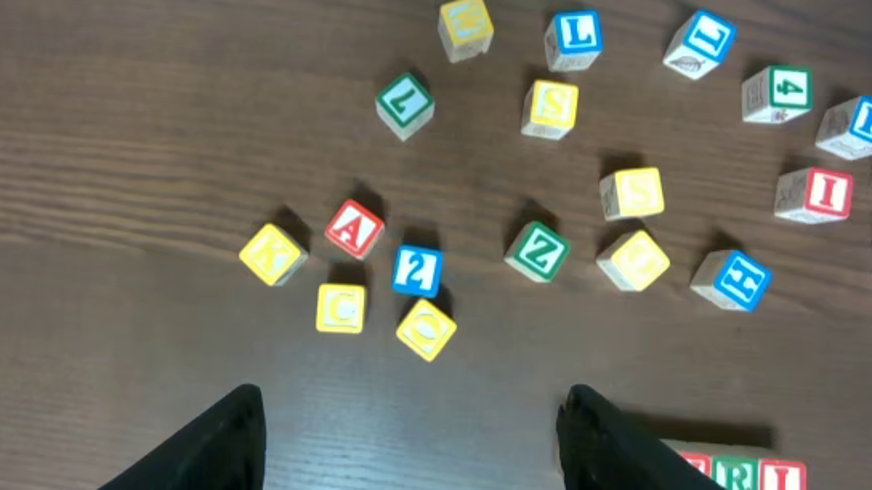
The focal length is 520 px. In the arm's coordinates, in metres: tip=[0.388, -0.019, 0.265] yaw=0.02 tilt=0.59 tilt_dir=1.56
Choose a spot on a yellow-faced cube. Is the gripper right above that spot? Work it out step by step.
Yellow-faced cube: at (427, 327)
Where the gripper would land: (397, 334)
Error right in the picture ≈ 0.019 m
Error up in the picture ≈ 0.005 m
Picture right, in the arm's axes = (cos(yaw), sin(yaw)) = (cos(0.02), sin(0.02)) = (1.000, 0.020)
Picture up, in the arm's axes = (-sin(yaw), cos(yaw)) = (-0.020, 1.000)
Move = error right × picture right + error up × picture up = 0.019 × (1.000, 0.020) + 0.005 × (-0.020, 1.000) = (0.019, 0.005) m
New position = tip + move = (0.388, -0.019) + (0.019, 0.005) = (0.407, -0.014) m
Length of the move = √(0.019² + 0.005²) = 0.01965 m
Lined up (within 0.02 m)? 0.01965 < 0.02, so yes
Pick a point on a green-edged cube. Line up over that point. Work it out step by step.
Green-edged cube: at (537, 253)
Where the gripper would land: (397, 334)
Error right in the picture ≈ 0.091 m
Error up in the picture ≈ 0.053 m
Picture right, in the arm's axes = (cos(yaw), sin(yaw)) = (cos(0.02), sin(0.02)) = (1.000, 0.020)
Picture up, in the arm's axes = (-sin(yaw), cos(yaw)) = (-0.020, 1.000)
Move = error right × picture right + error up × picture up = 0.091 × (1.000, 0.020) + 0.053 × (-0.020, 1.000) = (0.090, 0.055) m
New position = tip + move = (0.388, -0.019) + (0.090, 0.055) = (0.478, 0.036) m
Length of the move = √(0.090² + 0.055²) = 0.105 m
Lined up to begin with (within 0.02 m)? 0.105 ≥ 0.02, so no
